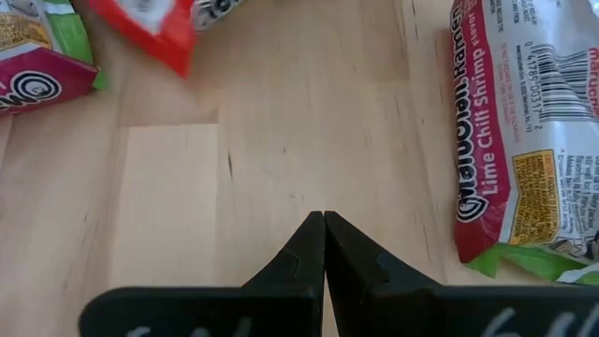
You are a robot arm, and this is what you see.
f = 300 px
Report the depth value at the surface at column 369, row 173. Write numbers in words. thirteen centimetres
The surface at column 559, row 87 nearer to the lens than the surface at column 139, row 65? yes
What is the direct line distance between the surface at column 134, row 259 and the surface at column 559, row 87? Write numbers in words. seventeen centimetres
the depth at the surface at column 564, row 180? Write numbers in words. ten centimetres
Camera distance of the surface at column 134, row 259? Write numbers in words. twelve centimetres
How far into the scene is the surface at column 378, row 241, counting from the camera? Write numbers in words. twelve centimetres
